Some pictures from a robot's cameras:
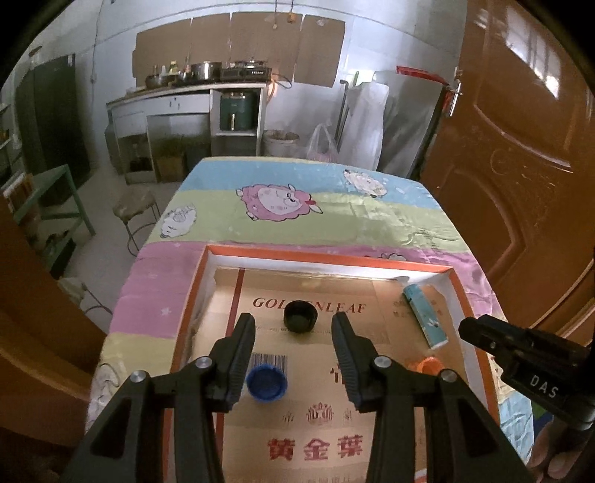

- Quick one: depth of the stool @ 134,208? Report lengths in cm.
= 87.8
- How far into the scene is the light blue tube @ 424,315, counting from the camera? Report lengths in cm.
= 21.3
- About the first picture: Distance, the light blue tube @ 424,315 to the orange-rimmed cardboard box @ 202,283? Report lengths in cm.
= 23.2
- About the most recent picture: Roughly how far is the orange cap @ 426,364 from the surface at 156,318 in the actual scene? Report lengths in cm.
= 26.5
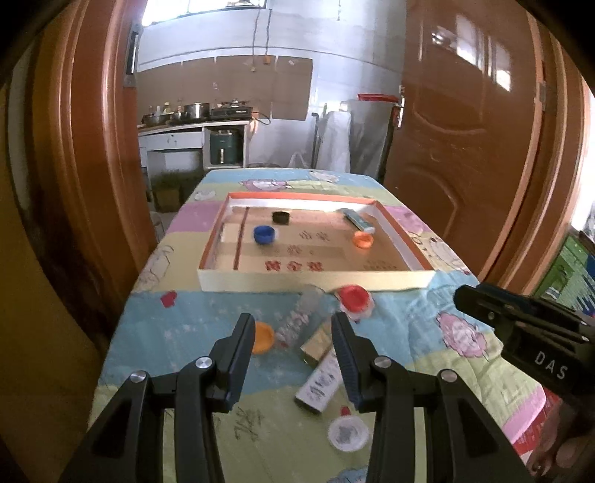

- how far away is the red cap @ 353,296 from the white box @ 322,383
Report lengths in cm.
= 11.0
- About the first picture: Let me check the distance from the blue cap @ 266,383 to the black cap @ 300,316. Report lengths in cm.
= 6.9
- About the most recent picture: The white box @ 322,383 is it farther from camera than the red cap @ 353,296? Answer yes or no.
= No
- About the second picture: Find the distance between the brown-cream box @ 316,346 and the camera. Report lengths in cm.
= 19.3
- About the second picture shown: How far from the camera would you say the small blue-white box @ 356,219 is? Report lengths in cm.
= 39.8
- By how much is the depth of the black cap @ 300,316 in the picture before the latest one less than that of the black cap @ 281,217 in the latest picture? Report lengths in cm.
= 17.0
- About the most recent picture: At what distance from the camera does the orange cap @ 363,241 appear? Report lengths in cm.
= 34.0
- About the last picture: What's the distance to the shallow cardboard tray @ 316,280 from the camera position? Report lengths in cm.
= 25.1
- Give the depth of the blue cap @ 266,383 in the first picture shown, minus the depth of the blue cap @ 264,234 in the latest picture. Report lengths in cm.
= -16.8
